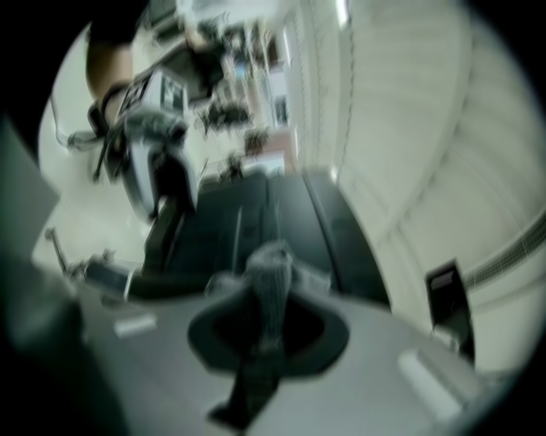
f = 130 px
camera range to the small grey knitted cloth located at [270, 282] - 80 mm.
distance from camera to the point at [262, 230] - 235 mm.
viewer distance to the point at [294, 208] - 372 mm.
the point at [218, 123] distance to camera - 2348 mm.
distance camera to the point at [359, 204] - 2091 mm.
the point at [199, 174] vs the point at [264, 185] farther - The point at [199, 174].
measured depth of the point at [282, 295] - 80 mm.
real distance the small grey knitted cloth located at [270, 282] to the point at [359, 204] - 2570 mm.
